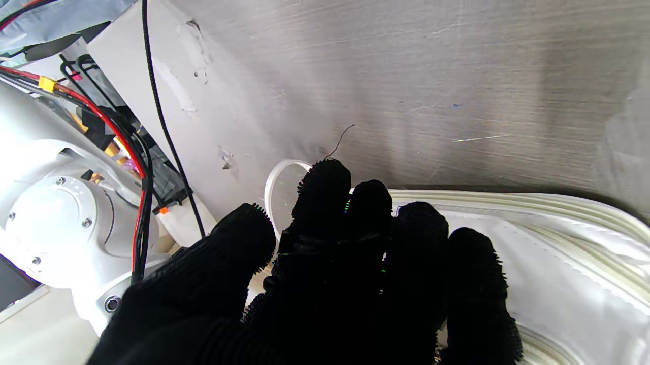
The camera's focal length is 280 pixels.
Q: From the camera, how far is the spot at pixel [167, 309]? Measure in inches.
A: around 2.8 inches
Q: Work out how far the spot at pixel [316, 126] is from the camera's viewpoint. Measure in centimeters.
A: around 26.7 centimeters
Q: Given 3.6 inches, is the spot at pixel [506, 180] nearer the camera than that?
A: no
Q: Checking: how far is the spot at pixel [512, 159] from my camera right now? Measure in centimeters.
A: around 15.7 centimeters
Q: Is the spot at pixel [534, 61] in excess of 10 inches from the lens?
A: no
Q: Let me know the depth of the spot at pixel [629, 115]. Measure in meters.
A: around 0.111 meters
